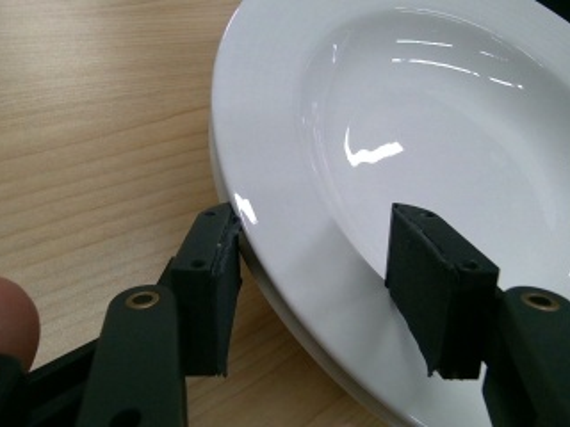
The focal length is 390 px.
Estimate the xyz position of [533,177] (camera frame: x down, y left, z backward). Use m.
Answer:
(-0.018, -0.125, -0.194)

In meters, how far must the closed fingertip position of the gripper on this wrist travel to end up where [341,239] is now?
0.015

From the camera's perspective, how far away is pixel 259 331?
0.450 feet

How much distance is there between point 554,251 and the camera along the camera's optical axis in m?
0.174

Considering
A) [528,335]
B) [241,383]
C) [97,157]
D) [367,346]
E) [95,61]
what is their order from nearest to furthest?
[528,335]
[367,346]
[241,383]
[97,157]
[95,61]

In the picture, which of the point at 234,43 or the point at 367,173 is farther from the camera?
the point at 367,173

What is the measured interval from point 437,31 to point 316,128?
0.092 metres

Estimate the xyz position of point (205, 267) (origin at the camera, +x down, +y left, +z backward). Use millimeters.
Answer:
(10, 15, -71)

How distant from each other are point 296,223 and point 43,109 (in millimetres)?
122

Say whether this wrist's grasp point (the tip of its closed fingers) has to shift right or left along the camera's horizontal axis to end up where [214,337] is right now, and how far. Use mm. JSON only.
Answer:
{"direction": "left", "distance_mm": 22}

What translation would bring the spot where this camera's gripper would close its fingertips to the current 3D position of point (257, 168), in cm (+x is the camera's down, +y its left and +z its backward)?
(-1.9, 1.6, 1.2)

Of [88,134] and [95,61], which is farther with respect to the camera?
[95,61]

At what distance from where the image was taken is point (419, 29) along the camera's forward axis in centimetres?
18.7

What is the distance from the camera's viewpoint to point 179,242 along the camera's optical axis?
0.472 ft

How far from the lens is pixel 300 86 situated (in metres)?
0.135

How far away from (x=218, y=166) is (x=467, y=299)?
0.213ft

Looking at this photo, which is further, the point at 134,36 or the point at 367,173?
the point at 134,36

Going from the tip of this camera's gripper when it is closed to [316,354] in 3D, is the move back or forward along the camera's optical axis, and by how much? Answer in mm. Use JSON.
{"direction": "back", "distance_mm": 23}

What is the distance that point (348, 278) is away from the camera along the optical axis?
0.095m

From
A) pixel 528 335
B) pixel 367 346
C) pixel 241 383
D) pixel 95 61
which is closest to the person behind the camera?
pixel 528 335

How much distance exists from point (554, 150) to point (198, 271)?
199mm

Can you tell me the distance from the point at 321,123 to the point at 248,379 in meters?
0.101

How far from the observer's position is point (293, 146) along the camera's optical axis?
114 millimetres

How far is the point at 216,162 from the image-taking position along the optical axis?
102mm

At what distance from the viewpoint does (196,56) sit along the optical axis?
20.9 cm

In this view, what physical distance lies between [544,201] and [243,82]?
16.0 centimetres

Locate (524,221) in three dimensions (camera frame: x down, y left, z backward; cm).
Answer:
(0.4, -11.2, -18.2)
